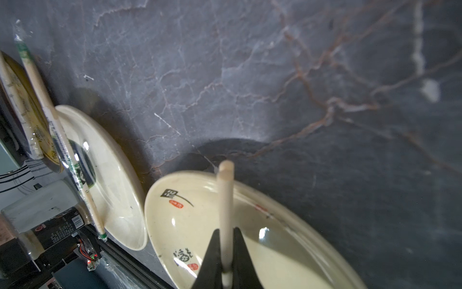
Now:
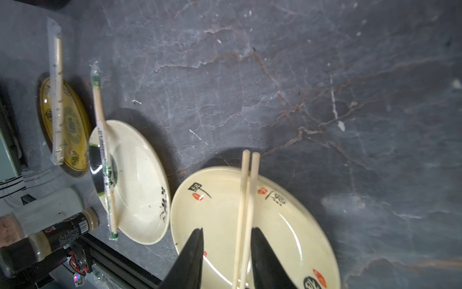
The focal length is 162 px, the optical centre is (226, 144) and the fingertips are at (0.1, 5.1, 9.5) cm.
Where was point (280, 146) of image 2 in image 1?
[291, 136]
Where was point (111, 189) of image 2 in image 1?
[85, 189]
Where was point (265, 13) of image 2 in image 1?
out of view
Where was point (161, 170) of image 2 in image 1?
[130, 169]
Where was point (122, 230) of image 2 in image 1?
[108, 230]
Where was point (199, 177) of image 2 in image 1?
[169, 184]
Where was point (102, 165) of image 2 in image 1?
[67, 163]
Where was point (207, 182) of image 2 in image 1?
[183, 189]
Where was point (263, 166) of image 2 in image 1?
[261, 168]
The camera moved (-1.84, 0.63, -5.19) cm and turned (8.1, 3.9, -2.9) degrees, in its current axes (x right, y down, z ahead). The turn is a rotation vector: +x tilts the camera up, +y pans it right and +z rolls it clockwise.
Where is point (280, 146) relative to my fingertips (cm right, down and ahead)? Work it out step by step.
Match in image 1: (291, 136)
Lens distortion: small
With the camera's turn undone = (291, 136) rotated by (-8.1, -3.9, 2.9) degrees = (278, 162)
Shift in y = 162 - 146 = 16 px
Pixels from centre = 162 - 144 = 18 px
Depth = (focal length * move down - pixels from centre * move ahead) / shift = (162 * 0.63 - 18 * (-5.19)) / 16 = (102.06 - (-93.42)) / 16 = 195.48 / 16 = 12.2 cm
Right of the camera = (x - centre x) * depth / focal length = (280 - 226) * 12.2 / 162 = 4.1 cm
Down from the camera = (y - centre y) * depth / focal length = (146 - 144) * 12.2 / 162 = 0.2 cm
Offset = (right, down, depth) - fingertips = (4.1, 0.2, 12.2) - (0.1, 5.1, 9.5) = (4.0, -4.9, 2.7) cm
Between the fingers? no
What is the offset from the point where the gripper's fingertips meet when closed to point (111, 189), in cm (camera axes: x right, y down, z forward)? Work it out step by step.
Match in image 1: (85, 189)
Lens distortion: small
With the camera's turn undone = (85, 189) rotated by (-8.1, -3.9, 2.9) degrees = (53, 210)
Shift in x = 53 - 111 = -58 px
Pixels from centre = 53 - 226 = -173 px
Depth = (focal length * move right - pixels from centre * move ahead) / shift = (162 * (-1.84) - (-173) * (-5.19)) / (-58) = (-298.08 - 897.87) / (-58) = -1195.95 / (-58) = 20.6 cm
Right of the camera ≈ -14.6 cm
Down from the camera ≈ 5.5 cm
Offset = (right, down, depth) - fingertips = (-14.6, 5.5, 20.6) - (0.1, 5.1, 9.5) = (-14.7, 0.4, 11.1) cm
Between the fingers? no
